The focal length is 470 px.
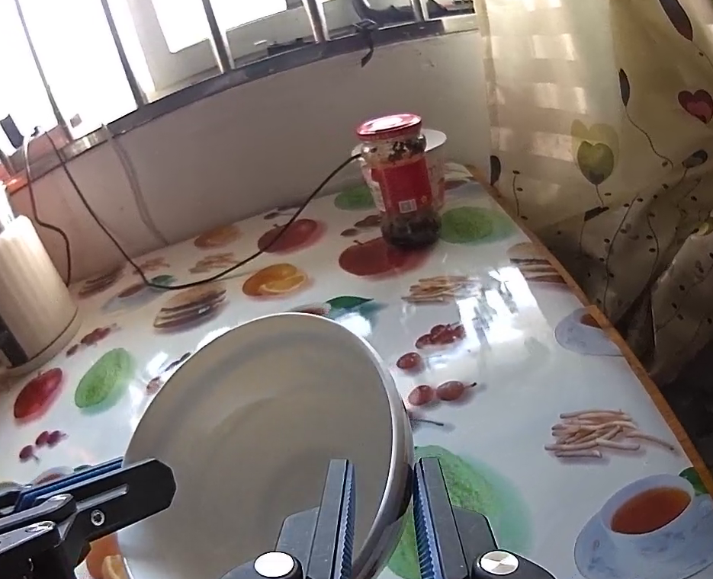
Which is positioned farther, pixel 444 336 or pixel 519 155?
pixel 519 155

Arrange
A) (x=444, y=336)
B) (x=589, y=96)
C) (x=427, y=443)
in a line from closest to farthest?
(x=427, y=443)
(x=444, y=336)
(x=589, y=96)

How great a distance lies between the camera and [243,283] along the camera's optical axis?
1.748ft

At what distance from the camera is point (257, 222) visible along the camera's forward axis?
2.223ft

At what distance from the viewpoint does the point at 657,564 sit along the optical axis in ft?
0.57

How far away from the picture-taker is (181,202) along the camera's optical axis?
0.69 metres

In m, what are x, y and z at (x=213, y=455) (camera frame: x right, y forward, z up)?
(-0.054, 0.160, -0.060)

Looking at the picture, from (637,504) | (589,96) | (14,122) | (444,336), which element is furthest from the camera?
(14,122)

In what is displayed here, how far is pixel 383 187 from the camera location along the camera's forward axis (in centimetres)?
46.7

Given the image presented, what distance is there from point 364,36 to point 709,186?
48.7 cm

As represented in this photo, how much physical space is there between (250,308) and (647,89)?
1.758 ft

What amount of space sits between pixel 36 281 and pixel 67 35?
38.4 cm

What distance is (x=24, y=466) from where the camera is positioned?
0.36 meters

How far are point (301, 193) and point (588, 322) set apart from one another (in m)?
0.48

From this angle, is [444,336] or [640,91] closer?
[444,336]

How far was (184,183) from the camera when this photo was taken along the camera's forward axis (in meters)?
0.67

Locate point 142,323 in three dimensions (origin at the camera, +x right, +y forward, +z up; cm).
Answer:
(-25.8, 52.2, -3.5)

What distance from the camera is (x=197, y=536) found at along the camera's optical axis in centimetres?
14.3

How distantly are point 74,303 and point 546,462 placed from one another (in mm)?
626

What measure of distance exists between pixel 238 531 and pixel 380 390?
7.5 cm

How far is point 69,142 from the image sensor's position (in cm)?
61.8

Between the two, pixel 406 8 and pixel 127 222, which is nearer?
pixel 406 8

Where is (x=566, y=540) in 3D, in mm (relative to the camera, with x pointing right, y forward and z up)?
(112, 205, -131)
